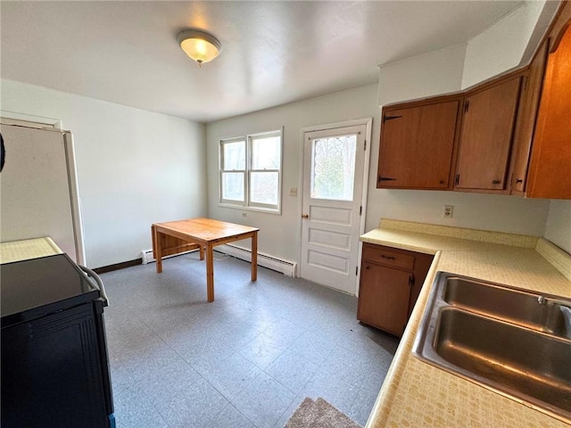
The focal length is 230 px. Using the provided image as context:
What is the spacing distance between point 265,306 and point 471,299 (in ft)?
6.27

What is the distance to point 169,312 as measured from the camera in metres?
2.45

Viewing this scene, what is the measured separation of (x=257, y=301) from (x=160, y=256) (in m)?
1.75

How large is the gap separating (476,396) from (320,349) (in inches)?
61.4

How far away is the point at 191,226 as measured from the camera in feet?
10.7

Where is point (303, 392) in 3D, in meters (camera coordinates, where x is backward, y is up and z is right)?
(-1.56, -1.20, 0.12)

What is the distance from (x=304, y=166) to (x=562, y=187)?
2.33 meters

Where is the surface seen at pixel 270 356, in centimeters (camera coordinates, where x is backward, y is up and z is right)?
(-188, -115, -12)

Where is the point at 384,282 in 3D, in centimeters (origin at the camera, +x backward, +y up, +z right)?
(-204, -60, 87)

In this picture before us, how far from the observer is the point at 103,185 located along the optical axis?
129 inches

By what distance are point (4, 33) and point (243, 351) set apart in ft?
9.81

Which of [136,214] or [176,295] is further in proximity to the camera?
[136,214]

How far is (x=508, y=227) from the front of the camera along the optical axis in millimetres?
1947

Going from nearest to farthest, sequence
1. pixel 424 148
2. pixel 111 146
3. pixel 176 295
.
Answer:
pixel 424 148 < pixel 176 295 < pixel 111 146

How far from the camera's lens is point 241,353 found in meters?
1.90

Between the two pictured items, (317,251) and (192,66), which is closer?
(192,66)

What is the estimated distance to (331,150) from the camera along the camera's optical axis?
2910mm

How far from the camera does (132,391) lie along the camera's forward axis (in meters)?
1.55

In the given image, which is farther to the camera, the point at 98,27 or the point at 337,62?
the point at 337,62

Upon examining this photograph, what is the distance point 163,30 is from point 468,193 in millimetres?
2808

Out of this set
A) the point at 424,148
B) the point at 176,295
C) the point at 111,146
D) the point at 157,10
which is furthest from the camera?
the point at 111,146

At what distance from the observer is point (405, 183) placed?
2127 mm

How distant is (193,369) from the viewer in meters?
1.73
